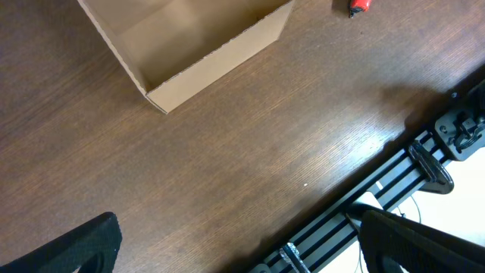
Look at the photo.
From the look of it, the box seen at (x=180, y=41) is 34.6 cm from the camera.
In the wrist camera view, aligning the jaws with the box takes a move of 8.8 cm to the left and 4.1 cm up.
